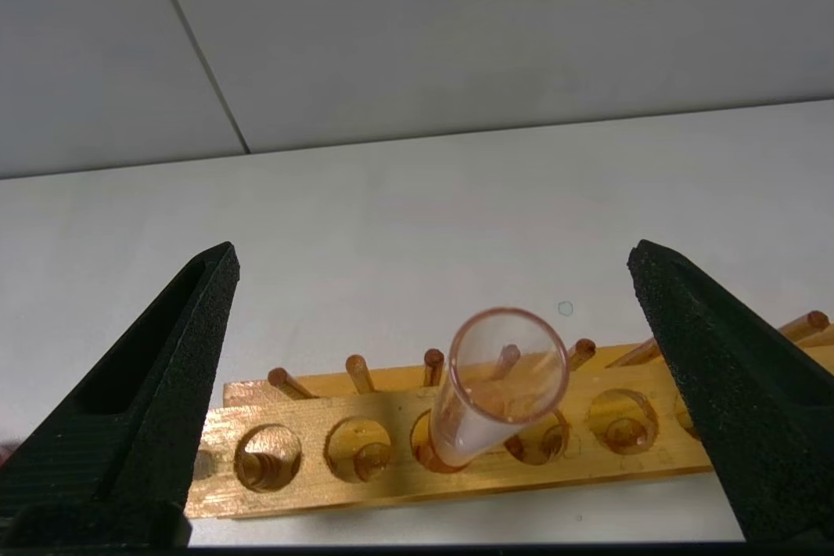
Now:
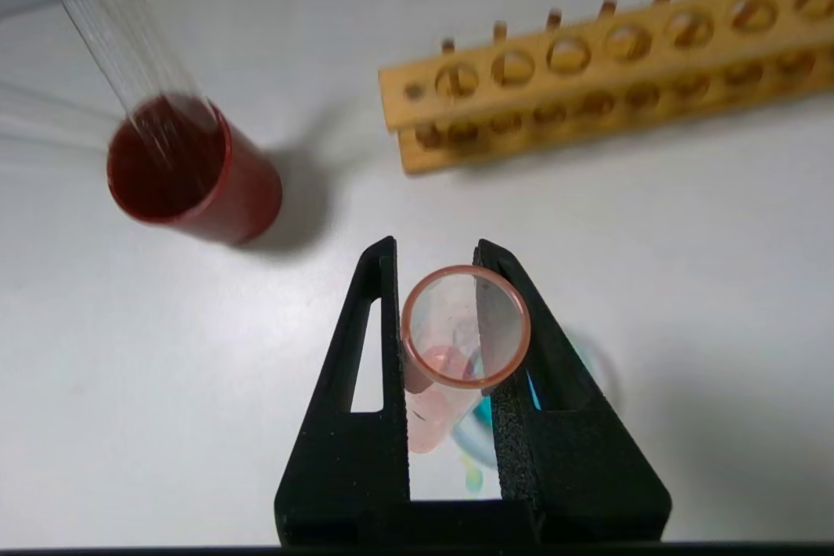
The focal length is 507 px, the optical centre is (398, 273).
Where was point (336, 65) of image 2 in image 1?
hidden
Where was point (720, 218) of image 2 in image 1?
out of view
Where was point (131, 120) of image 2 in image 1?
out of view
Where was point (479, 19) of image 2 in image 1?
[358, 297]
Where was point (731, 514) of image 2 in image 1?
out of view
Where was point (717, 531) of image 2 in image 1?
out of view
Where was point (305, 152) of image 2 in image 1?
hidden
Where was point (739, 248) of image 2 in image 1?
out of view
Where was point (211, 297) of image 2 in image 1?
out of view
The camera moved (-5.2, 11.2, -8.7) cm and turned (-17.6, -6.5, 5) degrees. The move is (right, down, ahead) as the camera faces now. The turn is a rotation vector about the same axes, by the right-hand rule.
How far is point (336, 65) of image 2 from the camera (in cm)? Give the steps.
In image 1: hidden, so can't triangulate
Estimated depth ≈ 38.8 cm
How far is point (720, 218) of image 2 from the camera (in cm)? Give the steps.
In image 1: out of view, so can't triangulate
Estimated depth ≈ 32.0 cm
